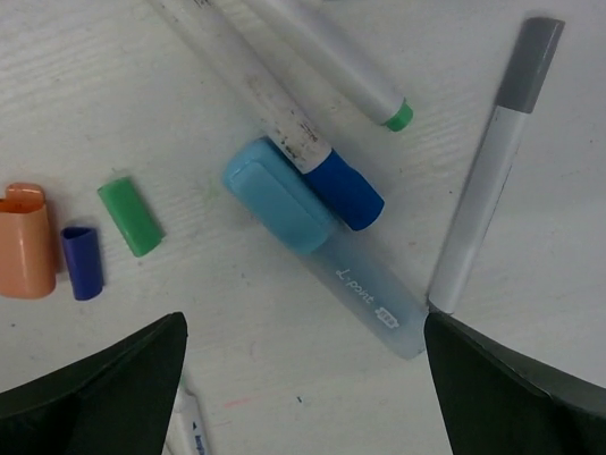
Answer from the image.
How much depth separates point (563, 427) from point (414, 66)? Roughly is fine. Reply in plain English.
The difference in camera distance, point (414, 66) minus point (563, 427), is 9cm.
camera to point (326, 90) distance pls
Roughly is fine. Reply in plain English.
In this image, the depth of point (326, 90) is roughly 16cm.
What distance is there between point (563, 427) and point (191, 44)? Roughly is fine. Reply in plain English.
The segment joining point (563, 427) and point (191, 44) has a length of 15cm.
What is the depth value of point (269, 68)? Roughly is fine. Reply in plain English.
From where the picture was taken, point (269, 68) is about 16cm away.
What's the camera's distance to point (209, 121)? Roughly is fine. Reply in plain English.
The picture puts point (209, 121) at a depth of 17cm.
